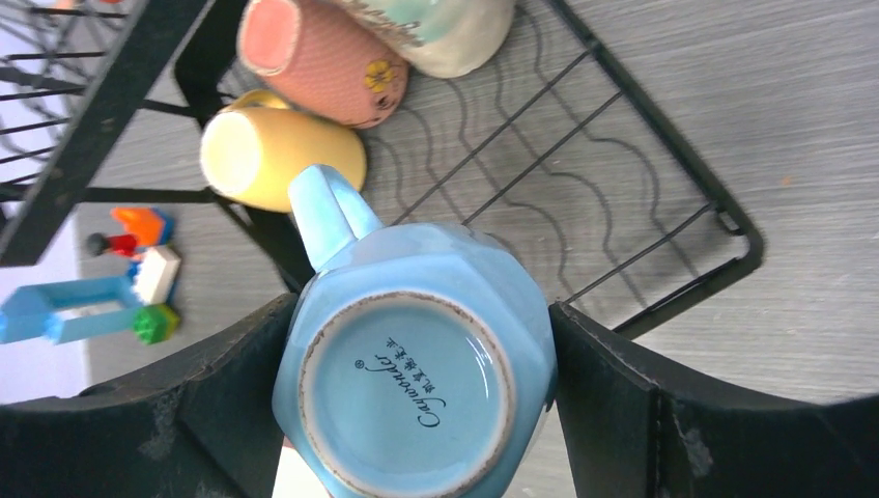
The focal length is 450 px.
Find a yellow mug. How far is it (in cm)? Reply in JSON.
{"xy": [266, 140], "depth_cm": 29.4}
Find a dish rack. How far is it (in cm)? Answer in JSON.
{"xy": [532, 150], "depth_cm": 31.5}
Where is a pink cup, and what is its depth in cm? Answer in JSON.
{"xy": [309, 51], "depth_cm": 27.4}
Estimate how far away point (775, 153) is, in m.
0.27
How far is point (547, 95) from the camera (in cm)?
30.7
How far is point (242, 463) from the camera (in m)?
0.10
